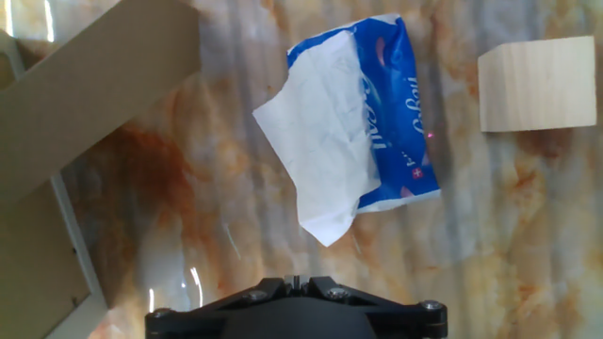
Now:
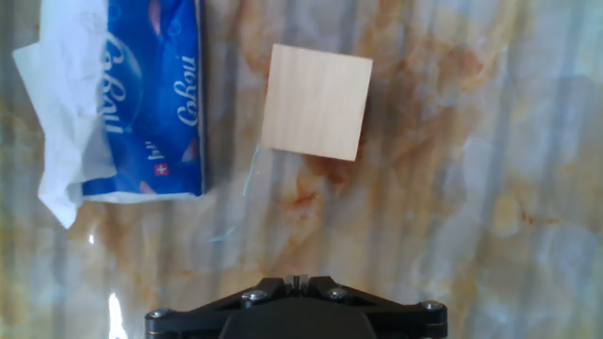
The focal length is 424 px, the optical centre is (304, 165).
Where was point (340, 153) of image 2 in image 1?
[580, 120]
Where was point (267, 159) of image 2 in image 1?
[483, 152]
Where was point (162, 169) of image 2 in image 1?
[418, 173]
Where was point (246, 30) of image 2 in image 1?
[442, 46]
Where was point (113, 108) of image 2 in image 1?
[375, 129]
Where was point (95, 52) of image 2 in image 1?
[354, 87]
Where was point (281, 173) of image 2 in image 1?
[498, 161]
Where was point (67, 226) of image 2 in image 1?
[327, 244]
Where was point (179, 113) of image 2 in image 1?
[414, 124]
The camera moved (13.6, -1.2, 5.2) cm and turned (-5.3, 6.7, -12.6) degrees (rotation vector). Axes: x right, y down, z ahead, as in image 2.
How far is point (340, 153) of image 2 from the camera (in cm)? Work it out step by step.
Same point in image 1: (580, 120)
Lens distortion: small
Without the rotation = (580, 120) rotated by (5.3, -6.7, 12.6) degrees = (523, 137)
Shift in x = 523 - 340 = 183 px
Pixels from centre = 523 - 304 = 219 px
Depth = (focal length * move right - pixels from centre * move ahead) / shift = (424 * 13.6 - 219 * 5.2) / 183 = (5766.4 - 1138.8) / 183 = 4627.6 / 183 = 25.3 cm
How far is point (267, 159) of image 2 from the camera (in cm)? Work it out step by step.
Same point in image 1: (483, 152)
Lens distortion: small
Without the rotation = (483, 152) rotated by (5.3, -6.7, 12.6) degrees = (431, 147)
Shift in x = 431 - 267 = 164 px
Pixels from centre = 431 - 304 = 127 px
Depth = (focal length * move right - pixels from centre * move ahead) / shift = (424 * 13.6 - 127 * 5.2) / 164 = (5766.4 - 660.4) / 164 = 5106 / 164 = 31.1 cm
